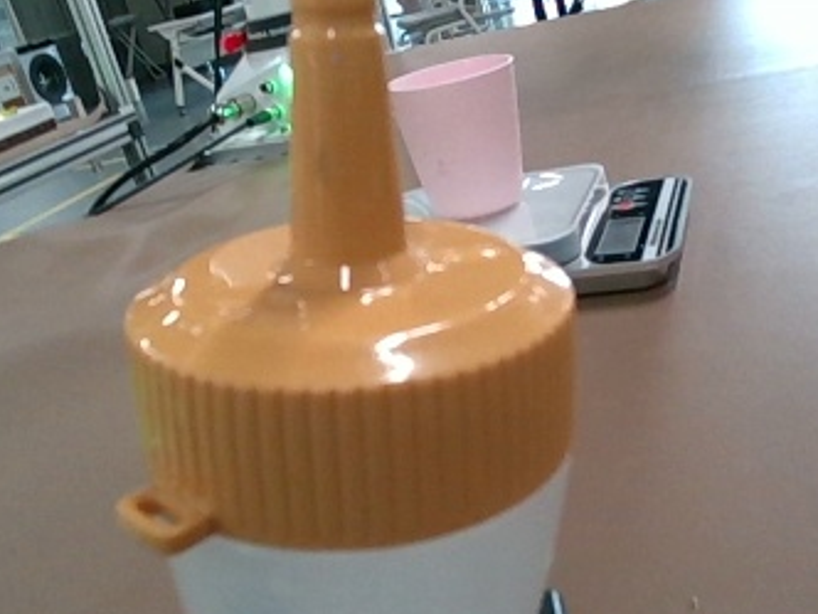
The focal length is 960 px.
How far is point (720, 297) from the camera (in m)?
0.477
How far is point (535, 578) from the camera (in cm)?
10.6
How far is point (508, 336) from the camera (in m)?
0.090
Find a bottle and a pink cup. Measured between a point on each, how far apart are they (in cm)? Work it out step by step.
Bottle: at (356, 371), depth ≈ 8.4 cm
Pink cup: at (454, 107), depth ≈ 52.4 cm
Offset across the image ≈ 11.0 cm
Depth offset = 52.4 − 8.4 = 44.0 cm
Total distance = √(offset across the image² + depth offset²) = √(11.0² + 44.0²) = 45.4 cm
